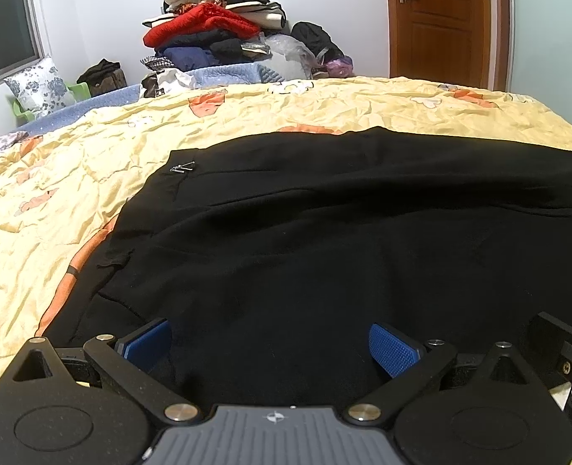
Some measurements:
- From the camera, how far is the spot at pixel (354, 168)? Reply in plain English.
- Roughly 12.9 inches from the viewpoint.
- The spot at pixel (169, 84) — depth? Reply in plain English.
- Its depth is about 33.0 inches.
- Relative to the camera, is the spot at pixel (476, 141) nearer than the spot at pixel (533, 308)?
- No
- Depth comparison between the spot at pixel (90, 12) and the spot at pixel (270, 370): which is farther? Reply in plain English.
- the spot at pixel (90, 12)
- the spot at pixel (133, 77) further than 60 inches from cam
- Yes
